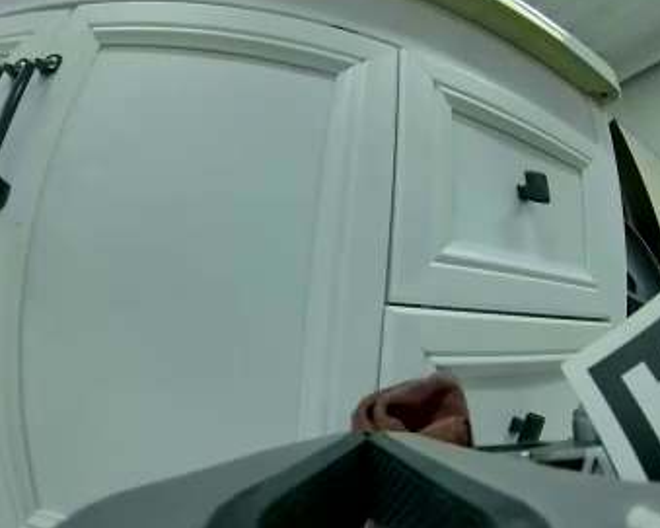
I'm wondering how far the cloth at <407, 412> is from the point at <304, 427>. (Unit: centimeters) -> 7.0 centimetres.
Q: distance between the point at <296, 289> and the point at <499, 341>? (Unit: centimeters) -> 16.4 centimetres.
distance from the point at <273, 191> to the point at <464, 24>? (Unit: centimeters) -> 29.3 centimetres.
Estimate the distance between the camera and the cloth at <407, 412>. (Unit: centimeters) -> 14.7 centimetres.
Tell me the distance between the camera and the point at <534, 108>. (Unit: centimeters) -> 25.6 centimetres.
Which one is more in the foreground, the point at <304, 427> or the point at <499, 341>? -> The point at <304, 427>.
